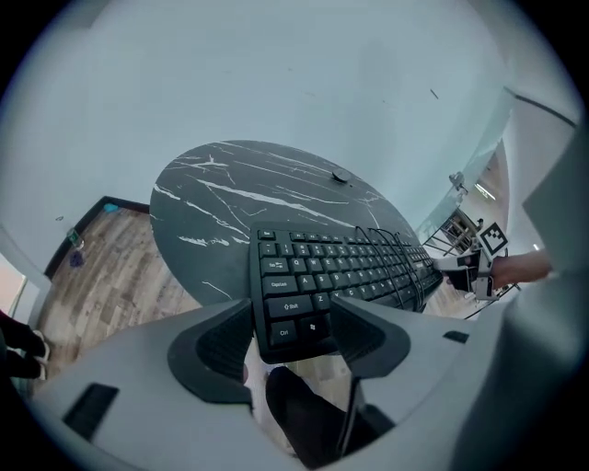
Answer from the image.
Query: Where along the depth axis is the spot at [213, 343], counting from the camera? Use a full sentence.
Result: Judging by eye, the spot at [213, 343] is 0.047m from the camera.
Query: Farther one, the black keyboard at [340, 268] or the round black marble-look table at [213, 202]? Use a full sentence.
Result: For the black keyboard at [340, 268] versus the round black marble-look table at [213, 202], the deeper object is the round black marble-look table.
Query: the spot at [168, 250] further from lens than the spot at [208, 330]
(yes/no)
Result: Yes.
Query: Can you tell how far the spot at [287, 111] is from the camera? Use a full sentence.
Result: The spot at [287, 111] is at a depth of 0.541m.
